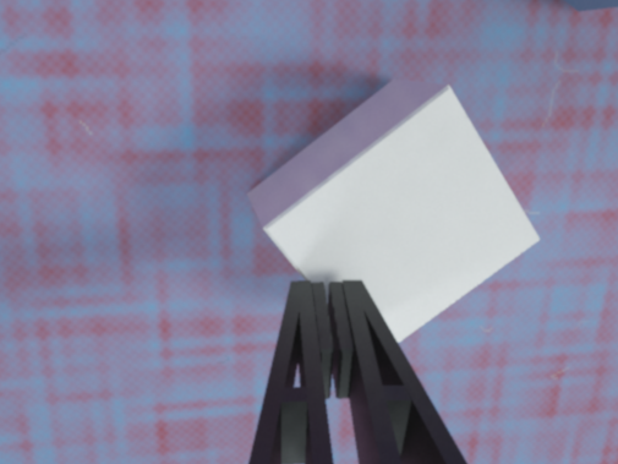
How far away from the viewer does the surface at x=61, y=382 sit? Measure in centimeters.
12.5
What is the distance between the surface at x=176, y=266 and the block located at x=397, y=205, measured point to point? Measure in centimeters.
5.2
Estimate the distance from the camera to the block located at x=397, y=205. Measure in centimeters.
10.0
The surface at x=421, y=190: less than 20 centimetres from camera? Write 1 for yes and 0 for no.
1
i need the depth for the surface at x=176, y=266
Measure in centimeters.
12.2
